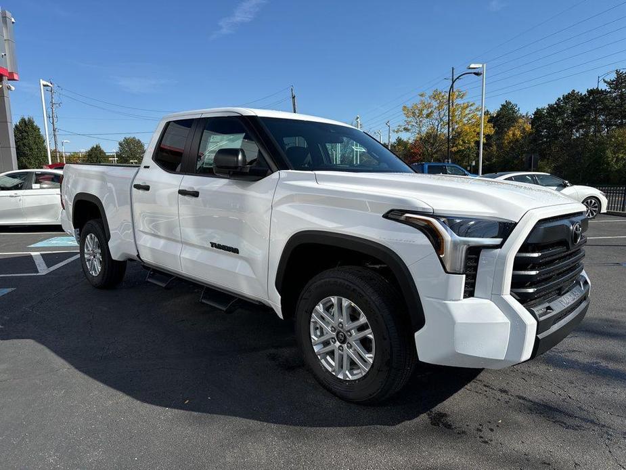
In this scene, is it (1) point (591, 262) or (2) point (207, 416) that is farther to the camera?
(1) point (591, 262)

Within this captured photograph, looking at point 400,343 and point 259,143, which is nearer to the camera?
point 400,343

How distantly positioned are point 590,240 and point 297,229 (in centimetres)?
929

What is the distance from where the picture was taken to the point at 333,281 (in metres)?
2.73

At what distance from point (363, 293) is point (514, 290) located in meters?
0.83

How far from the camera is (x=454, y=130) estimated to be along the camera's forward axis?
41.7 metres

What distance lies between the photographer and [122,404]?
2850 mm

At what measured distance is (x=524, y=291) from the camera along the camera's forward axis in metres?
2.33

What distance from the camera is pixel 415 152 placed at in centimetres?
5309

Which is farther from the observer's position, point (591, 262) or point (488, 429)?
point (591, 262)

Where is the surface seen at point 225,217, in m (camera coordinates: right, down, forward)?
(-0.70, -0.14, 3.37)

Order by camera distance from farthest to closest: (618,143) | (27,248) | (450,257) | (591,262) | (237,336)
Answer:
(618,143) > (27,248) > (591,262) > (237,336) > (450,257)

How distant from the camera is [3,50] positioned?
18.3 m

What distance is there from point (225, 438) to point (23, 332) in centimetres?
285

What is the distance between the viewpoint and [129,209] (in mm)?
4520

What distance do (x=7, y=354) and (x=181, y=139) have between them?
7.92ft

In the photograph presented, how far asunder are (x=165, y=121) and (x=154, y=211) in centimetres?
99

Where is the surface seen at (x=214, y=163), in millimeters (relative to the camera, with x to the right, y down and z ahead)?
(-735, -531, 3168)

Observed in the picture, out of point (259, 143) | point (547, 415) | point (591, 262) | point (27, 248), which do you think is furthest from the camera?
point (27, 248)

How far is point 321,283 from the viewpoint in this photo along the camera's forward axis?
2.80 meters

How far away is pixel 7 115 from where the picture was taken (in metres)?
18.9

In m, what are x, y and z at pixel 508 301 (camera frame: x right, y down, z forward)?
(1.03, 0.35, 2.25)

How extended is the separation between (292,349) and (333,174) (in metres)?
1.67
